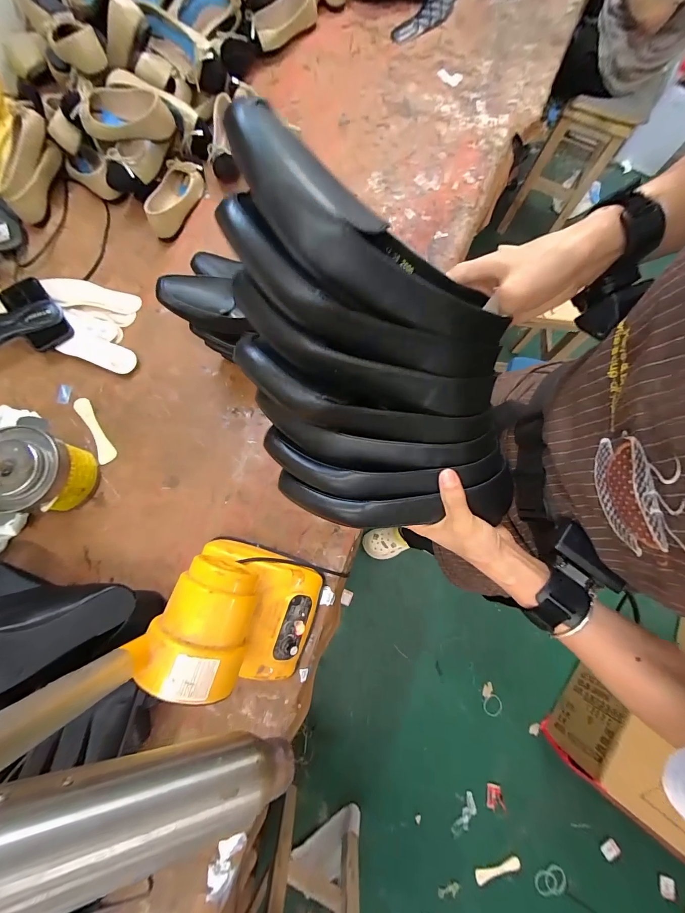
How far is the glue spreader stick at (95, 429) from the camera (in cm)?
64.5
